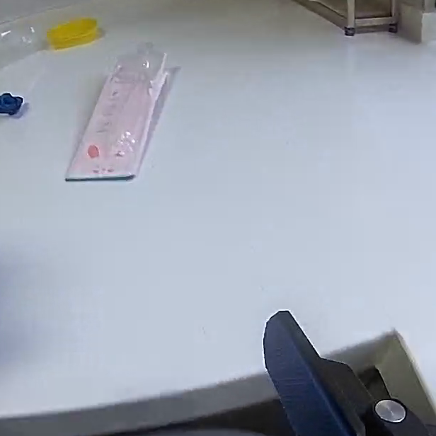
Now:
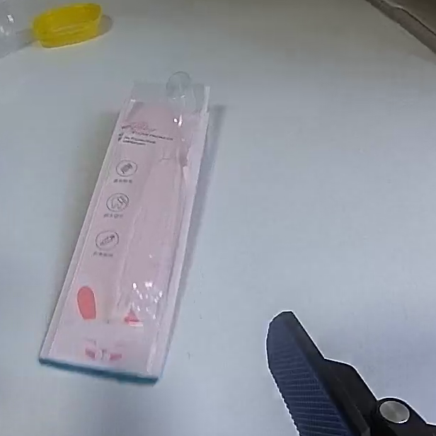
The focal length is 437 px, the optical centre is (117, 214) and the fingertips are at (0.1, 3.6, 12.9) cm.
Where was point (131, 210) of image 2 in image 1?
[119, 111]
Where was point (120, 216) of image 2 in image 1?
[112, 114]
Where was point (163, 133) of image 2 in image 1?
[138, 76]
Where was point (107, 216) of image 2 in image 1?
[104, 116]
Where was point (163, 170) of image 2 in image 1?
[137, 92]
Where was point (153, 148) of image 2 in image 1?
[131, 84]
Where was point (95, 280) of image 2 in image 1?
[97, 142]
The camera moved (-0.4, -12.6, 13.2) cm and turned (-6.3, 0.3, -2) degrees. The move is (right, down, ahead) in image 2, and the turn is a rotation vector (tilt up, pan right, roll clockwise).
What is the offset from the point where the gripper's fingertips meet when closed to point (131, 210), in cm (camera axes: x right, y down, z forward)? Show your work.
Same point in image 1: (119, 111)
Lens distortion: small
Without the rotation = (119, 111) rotated by (6.3, -0.3, 2) degrees = (121, 59)
Shift in y = 59 − 210 = -151 px
Pixels from centre = 59 − 214 = -155 px
Depth = (focal length × move down − pixels from centre × move ahead) / shift = (437 × (-12.6) − (-155) × 13.2) / (-151) = (-5506.2 − (-2046)) / (-151) = -3460.2 / (-151) = 22.9 cm
Right of the camera = (x − centre x) × depth / focal length = (131 − 117) × 22.9 / 437 = 0.7 cm
Down from the camera = (y − centre y) × depth / focal length = (210 − 214) × 22.9 / 437 = -0.2 cm
Offset = (right, down, depth) − fingertips = (0.7, -0.2, 22.9) − (0.1, 3.6, 12.9) = (0.6, -3.8, 10.0) cm
Between the fingers? no
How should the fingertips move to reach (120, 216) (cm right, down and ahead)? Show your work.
Same point in image 1: (112, 114)
Lens distortion: small
Without the rotation = (112, 114) rotated by (6.3, -0.3, 2) degrees = (114, 62)
Shift in y = 62 − 216 = -154 px
Pixels from centre = 62 − 214 = -152 px
Depth = (focal length × move down − pixels from centre × move ahead) / shift = (437 × (-12.6) − (-152) × 13.2) / (-154) = (-5506.2 − (-2006.4)) / (-154) = -3499.8 / (-154) = 22.7 cm
Right of the camera = (x − centre x) × depth / focal length = (120 − 117) × 22.7 / 437 = 0.2 cm
Down from the camera = (y − centre y) × depth / focal length = (216 − 214) × 22.7 / 437 = 0.1 cm
Offset = (right, down, depth) − fingertips = (0.2, 0.1, 22.7) − (0.1, 3.6, 12.9) = (0.1, -3.5, 9.8) cm
Between the fingers? no
